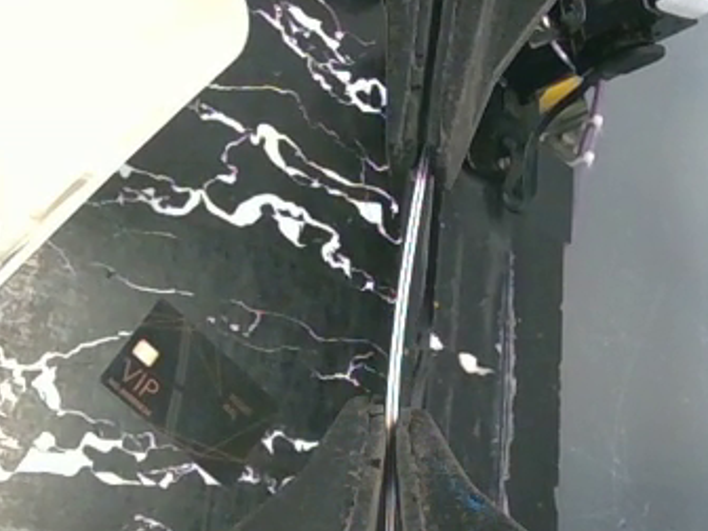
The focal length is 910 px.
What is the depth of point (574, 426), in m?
0.630
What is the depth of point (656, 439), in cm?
69.3
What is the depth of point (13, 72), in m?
0.411
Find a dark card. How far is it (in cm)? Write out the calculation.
Position in the image: (171, 374)
Edges: (130, 339), (256, 444)
Apparent size = √((256 - 130)² + (444 - 339)²) = 164 px
Actual size ≈ 8.1 cm
Depth = focal length × actual size / apparent size = 910 × 8.1 / 164 = 44.9 cm
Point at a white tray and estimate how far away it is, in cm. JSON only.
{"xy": [47, 30], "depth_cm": 42.7}
